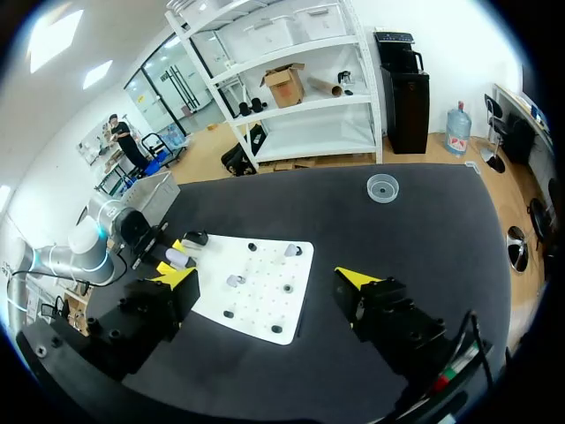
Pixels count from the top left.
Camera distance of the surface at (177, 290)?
Around 7.8 cm.
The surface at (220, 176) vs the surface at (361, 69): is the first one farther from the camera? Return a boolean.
True
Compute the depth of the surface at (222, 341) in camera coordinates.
Around 22.5 cm.
